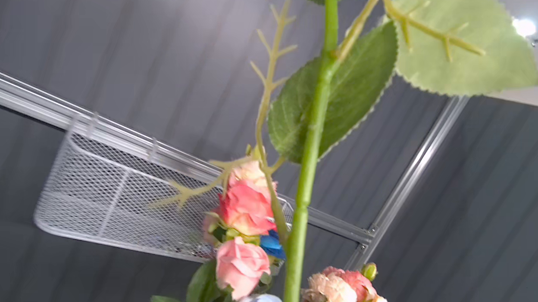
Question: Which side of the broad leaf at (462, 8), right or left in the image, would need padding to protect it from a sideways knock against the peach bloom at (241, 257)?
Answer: Left

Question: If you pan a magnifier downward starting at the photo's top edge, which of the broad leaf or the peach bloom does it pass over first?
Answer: The broad leaf

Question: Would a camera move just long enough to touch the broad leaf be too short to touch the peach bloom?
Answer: Yes

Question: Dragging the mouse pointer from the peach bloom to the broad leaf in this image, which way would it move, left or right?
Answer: Right

